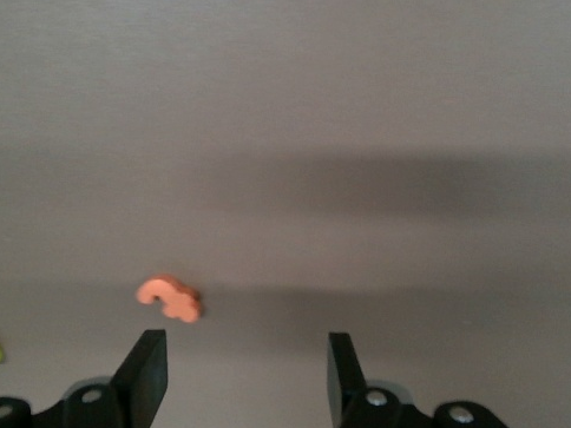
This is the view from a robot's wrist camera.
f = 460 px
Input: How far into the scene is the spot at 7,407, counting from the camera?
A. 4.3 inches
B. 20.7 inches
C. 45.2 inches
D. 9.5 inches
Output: A
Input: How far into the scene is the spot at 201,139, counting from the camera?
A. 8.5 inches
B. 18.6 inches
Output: A
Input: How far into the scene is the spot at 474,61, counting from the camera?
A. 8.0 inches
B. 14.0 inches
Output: A
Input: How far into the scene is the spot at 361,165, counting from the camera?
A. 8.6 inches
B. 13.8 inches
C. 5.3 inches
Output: A
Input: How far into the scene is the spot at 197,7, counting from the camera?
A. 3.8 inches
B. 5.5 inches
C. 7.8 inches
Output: C
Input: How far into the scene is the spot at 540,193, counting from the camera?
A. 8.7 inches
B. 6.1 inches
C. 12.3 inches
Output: A
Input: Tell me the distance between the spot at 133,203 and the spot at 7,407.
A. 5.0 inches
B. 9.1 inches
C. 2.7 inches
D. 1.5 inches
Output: A
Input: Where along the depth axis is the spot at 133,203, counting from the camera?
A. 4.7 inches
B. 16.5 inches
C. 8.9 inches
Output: C
